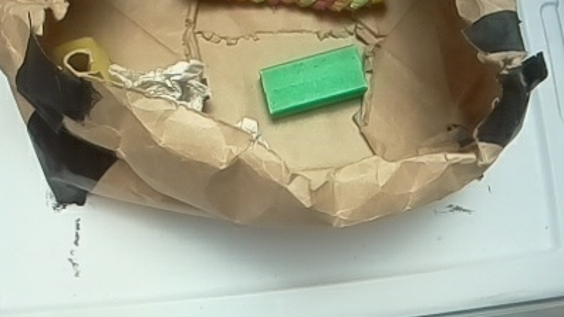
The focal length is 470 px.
longest extent of the green block at 311,80 (cm) ... 6.2
width (the green block at 311,80) (cm) ... 3.2
viewer distance to the bag at 269,181 (cm) ... 17.7
the green block at 311,80 observed depth (cm) ... 28.5
